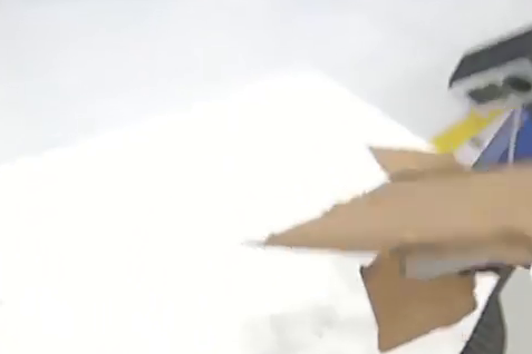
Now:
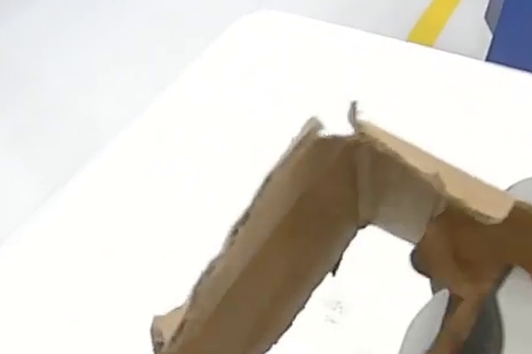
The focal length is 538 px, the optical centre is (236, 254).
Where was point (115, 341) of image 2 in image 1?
[111, 279]
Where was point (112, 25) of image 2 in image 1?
[142, 47]
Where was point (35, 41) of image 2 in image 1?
[65, 31]
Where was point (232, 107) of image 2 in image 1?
[270, 134]
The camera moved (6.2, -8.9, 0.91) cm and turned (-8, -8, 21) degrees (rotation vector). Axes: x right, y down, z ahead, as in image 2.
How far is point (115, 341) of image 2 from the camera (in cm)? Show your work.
In image 1: (111, 279)
Lens distortion: small
Without the rotation = (111, 279) rotated by (8, 8, -21) degrees = (190, 234)
Parallax in y = 234 - 341 = -107 px
Pixels from centre = 234 - 254 = -20 px
Depth = (focal length * move down - pixels from centre * move ahead) / parallax = (538 * (-8.9) - (-20) * 0.91) / (-107) = (-4788.2 - (-18.2)) / (-107) = -4770 / (-107) = 44.6 cm
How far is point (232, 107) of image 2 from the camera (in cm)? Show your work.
In image 1: (270, 134)
Lens distortion: small
Without the rotation = (270, 134) rotated by (8, 8, -21) degrees = (286, 33)
Parallax in y = 33 - 107 = -74 px
Pixels from centre = 33 - 254 = -221 px
Depth = (focal length * move down - pixels from centre * move ahead) / parallax = (538 * (-8.9) - (-221) * 0.91) / (-74) = (-4788.2 - (-201.11)) / (-74) = -4587.09 / (-74) = 62.0 cm
